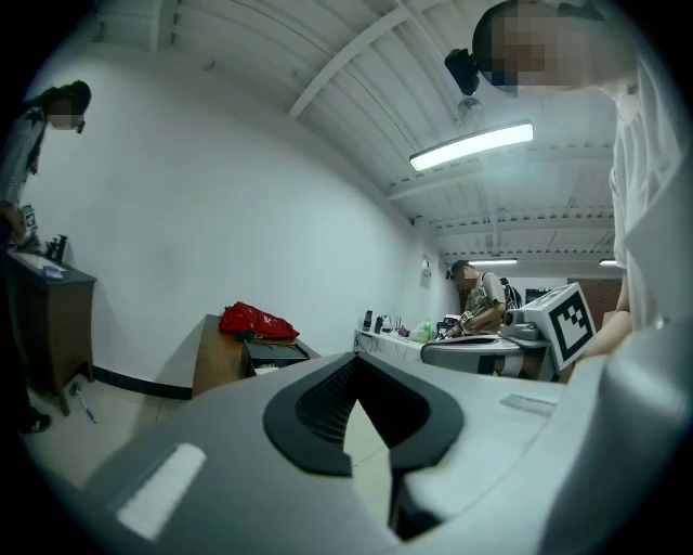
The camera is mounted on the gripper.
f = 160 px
lens-to-box located at (271, 353) distance: 549mm.
the spot at (287, 298) camera depth: 1358mm.
distance from camera to the spot at (231, 228): 1035mm.
